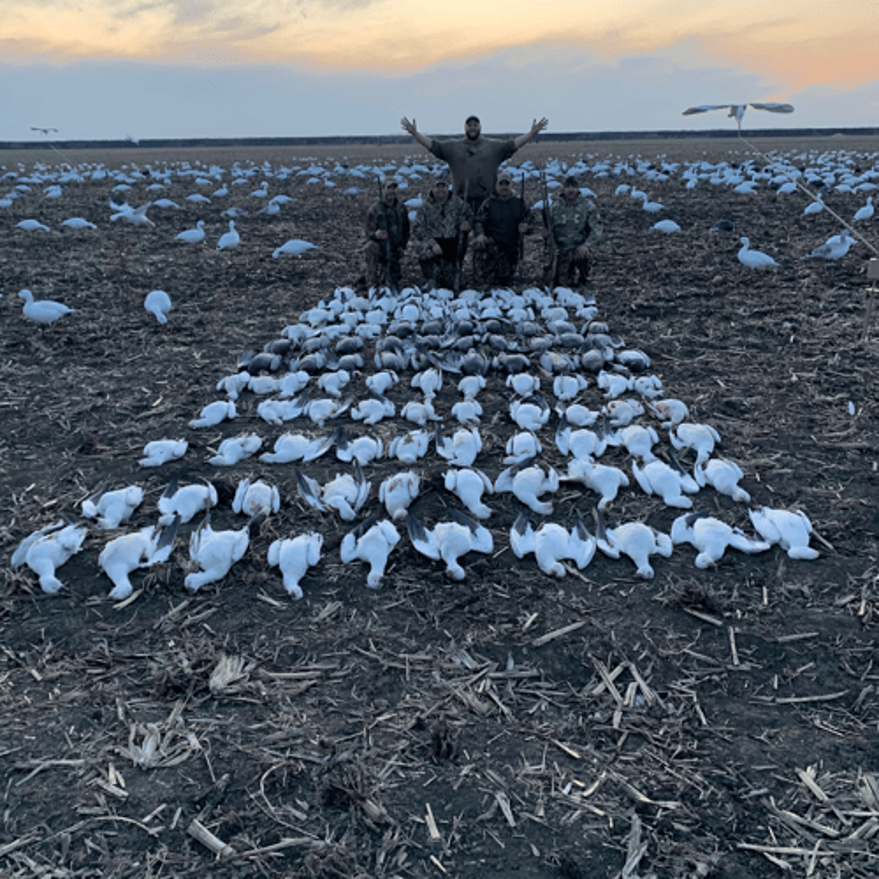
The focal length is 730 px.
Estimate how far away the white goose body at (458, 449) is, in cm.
518.4
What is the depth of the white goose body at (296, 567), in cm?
393.8
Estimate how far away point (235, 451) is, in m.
5.258
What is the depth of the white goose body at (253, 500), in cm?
452.7
